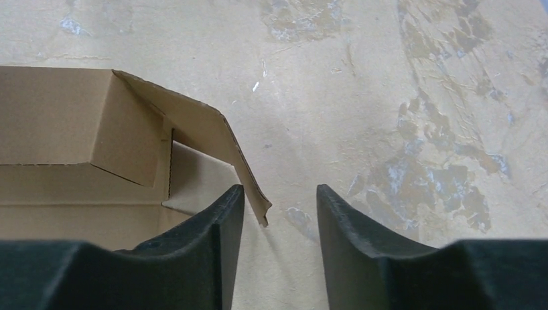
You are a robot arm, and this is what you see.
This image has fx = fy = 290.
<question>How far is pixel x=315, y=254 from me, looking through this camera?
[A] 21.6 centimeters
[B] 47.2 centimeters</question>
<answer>A</answer>
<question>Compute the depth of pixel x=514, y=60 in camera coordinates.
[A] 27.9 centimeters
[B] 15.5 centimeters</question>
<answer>A</answer>
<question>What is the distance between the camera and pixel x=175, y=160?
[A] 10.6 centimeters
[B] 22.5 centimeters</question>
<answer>B</answer>
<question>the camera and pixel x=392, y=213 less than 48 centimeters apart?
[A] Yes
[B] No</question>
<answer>A</answer>
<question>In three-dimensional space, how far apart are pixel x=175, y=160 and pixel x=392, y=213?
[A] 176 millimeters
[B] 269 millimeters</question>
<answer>A</answer>
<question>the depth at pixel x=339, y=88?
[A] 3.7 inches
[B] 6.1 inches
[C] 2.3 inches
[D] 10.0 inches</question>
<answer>D</answer>
